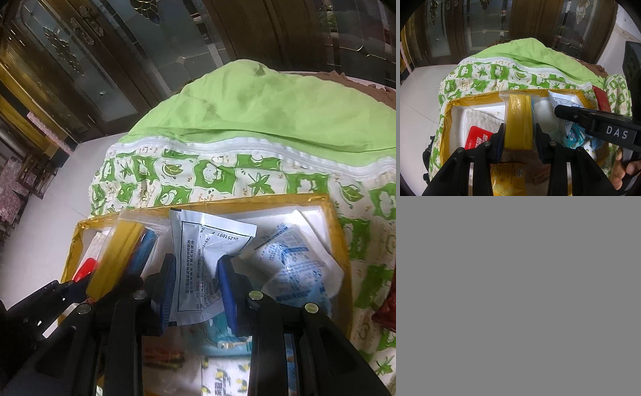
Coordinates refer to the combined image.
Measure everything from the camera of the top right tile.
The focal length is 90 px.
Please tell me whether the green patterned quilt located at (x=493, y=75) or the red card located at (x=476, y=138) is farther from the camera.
the green patterned quilt
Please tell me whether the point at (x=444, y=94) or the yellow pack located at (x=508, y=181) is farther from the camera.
the point at (x=444, y=94)
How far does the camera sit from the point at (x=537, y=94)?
17.4 centimeters
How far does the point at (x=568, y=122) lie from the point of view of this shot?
12.6 centimeters
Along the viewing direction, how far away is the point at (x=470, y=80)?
19.5 centimeters
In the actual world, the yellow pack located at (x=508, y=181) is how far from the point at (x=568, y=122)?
12.0 centimeters
